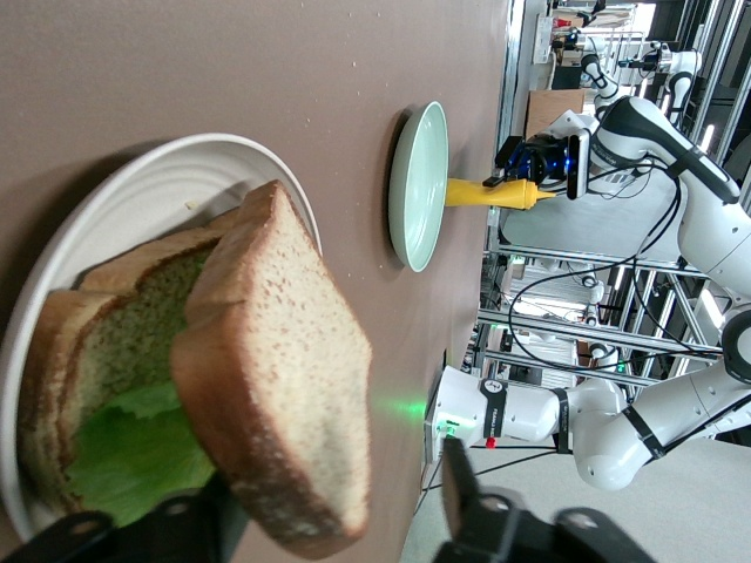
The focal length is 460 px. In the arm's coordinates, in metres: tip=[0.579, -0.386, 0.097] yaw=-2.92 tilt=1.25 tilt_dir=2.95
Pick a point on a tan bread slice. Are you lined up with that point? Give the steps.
Tan bread slice: pixel (272, 354)
Where the gripper would land if lowered vertically: (350, 458)
Gap right in the image ≈ -0.012 m
Gap up in the image ≈ 0.049 m
Image right, in the arm's axes = (cos(yaw), sin(yaw)) = (cos(-2.92), sin(-2.92)) = (-0.976, -0.220)
Image up, in the arm's axes = (-sin(yaw), cos(yaw)) = (0.220, -0.976)
Move = gap right × image right + gap up × image up = -0.012 × (-0.976, -0.220) + 0.049 × (0.220, -0.976) = (0.022, -0.045) m
New position = tip + move = (0.579, -0.386) + (0.022, -0.045) = (0.601, -0.431) m
Length of the move = √(0.022² + (-0.045)²) = 0.050 m
Lined up (within 0.02 m)? 0.050 ≥ 0.02, so no
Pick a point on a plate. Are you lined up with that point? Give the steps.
Plate: pixel (189, 181)
Where the gripper would land if lowered vertically: (350, 458)
Gap right in the image ≈ 0.056 m, ignoring height (the point only appears left of the landing spot because of the viewpoint)
Gap up in the image ≈ 0.081 m
Image right, in the arm's axes = (cos(yaw), sin(yaw)) = (cos(-2.92), sin(-2.92)) = (-0.976, -0.220)
Image up, in the arm's axes = (-sin(yaw), cos(yaw)) = (0.220, -0.976)
Move = gap right × image right + gap up × image up = 0.056 × (-0.976, -0.220) + 0.081 × (0.220, -0.976) = (-0.037, -0.091) m
New position = tip + move = (0.579, -0.386) + (-0.037, -0.091) = (0.542, -0.477) m
Length of the move = √((-0.037)² + (-0.091)²) = 0.098 m
Lined up (within 0.02 m)? 0.098 ≥ 0.02, so no
